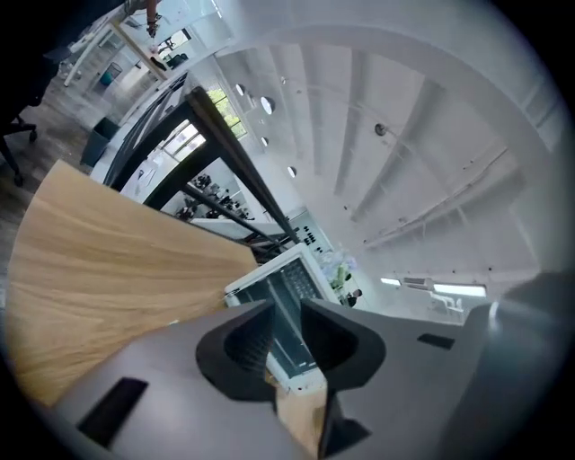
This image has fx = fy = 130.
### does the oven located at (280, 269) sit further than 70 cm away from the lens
no

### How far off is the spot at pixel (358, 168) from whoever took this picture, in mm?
3747 mm

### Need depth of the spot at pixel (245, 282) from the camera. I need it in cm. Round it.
35 cm

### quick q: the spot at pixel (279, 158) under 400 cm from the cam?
no

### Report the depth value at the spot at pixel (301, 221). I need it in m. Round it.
7.00 m

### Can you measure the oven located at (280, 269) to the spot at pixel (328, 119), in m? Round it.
4.97 m

